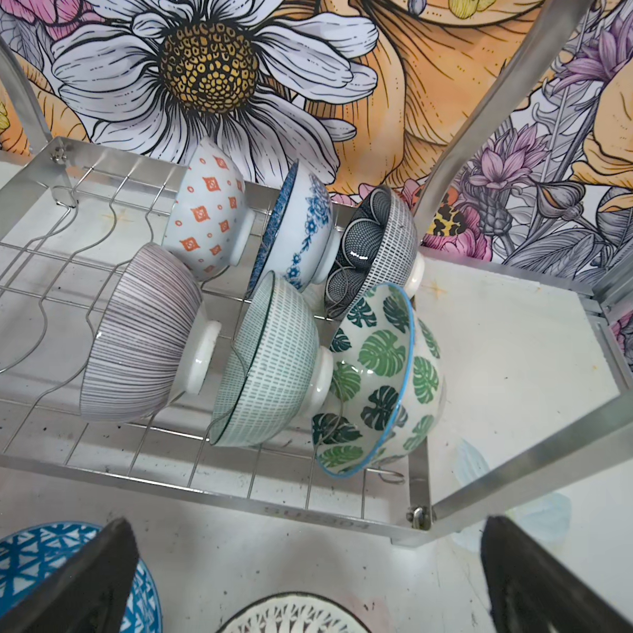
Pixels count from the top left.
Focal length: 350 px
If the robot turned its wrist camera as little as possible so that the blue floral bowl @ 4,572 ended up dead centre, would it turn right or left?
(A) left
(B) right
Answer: A
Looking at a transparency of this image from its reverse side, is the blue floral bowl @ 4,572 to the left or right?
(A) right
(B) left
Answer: A
